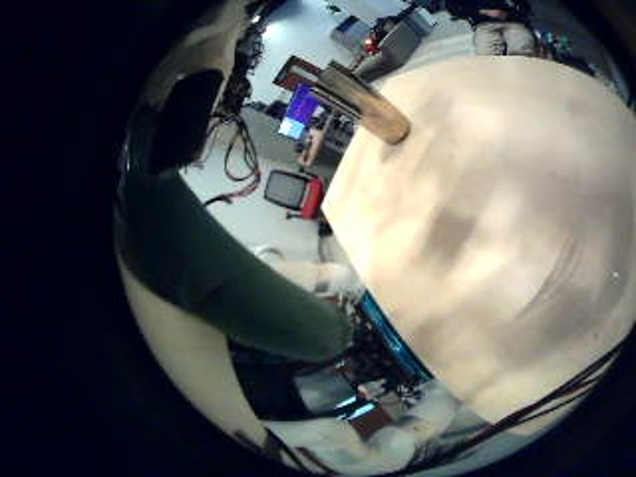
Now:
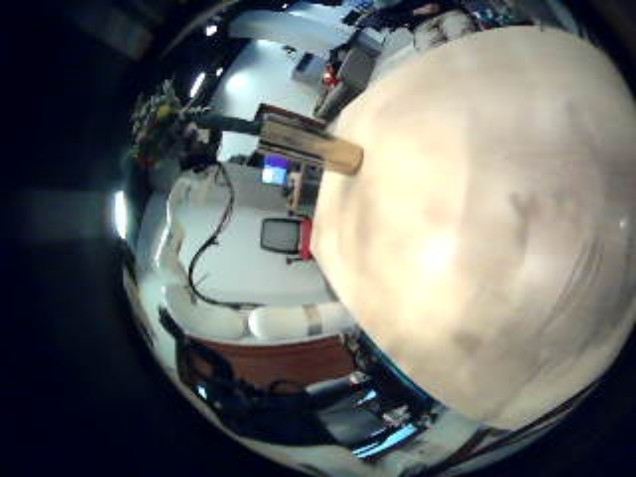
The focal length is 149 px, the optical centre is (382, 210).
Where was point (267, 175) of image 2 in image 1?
[284, 128]
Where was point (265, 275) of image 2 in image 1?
[262, 225]
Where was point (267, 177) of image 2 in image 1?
[284, 129]
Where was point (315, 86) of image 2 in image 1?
[351, 49]
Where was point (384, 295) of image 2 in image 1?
[407, 264]
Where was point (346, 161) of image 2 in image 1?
[393, 129]
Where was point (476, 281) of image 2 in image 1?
[502, 265]
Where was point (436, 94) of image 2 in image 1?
[499, 97]
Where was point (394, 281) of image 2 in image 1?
[422, 253]
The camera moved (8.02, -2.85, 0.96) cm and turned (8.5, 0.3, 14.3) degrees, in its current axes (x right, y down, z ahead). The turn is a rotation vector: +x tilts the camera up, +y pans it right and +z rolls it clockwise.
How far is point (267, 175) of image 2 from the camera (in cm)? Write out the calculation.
Same point in image 1: (284, 128)
Lens distortion: too large to triangulate
Estimated depth ≈ 166.7 cm
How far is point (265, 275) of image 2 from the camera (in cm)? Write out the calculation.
Same point in image 1: (262, 225)
Lens distortion: too large to triangulate
Estimated depth ≈ 153.5 cm
